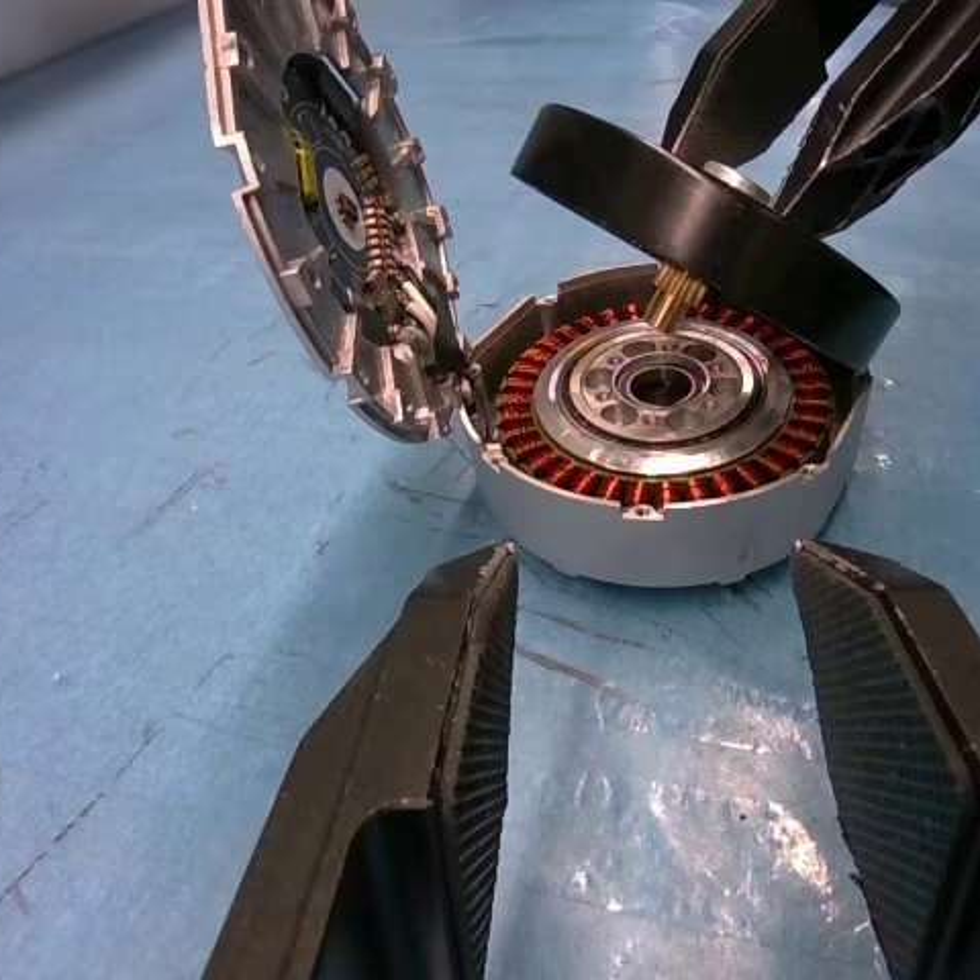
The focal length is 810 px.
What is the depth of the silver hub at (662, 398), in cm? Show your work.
True size ≈ 5.7 cm
Edge pixels: (533, 403), (790, 394)
Size in pixels = √((790 - 533)² + (403 - 394)²) = 257 px
Distance = focal length × true size / size in pixels = 810 × 5.7 / 257 = 18.0 cm
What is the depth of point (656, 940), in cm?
12.6
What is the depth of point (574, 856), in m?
0.136
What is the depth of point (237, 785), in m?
0.152
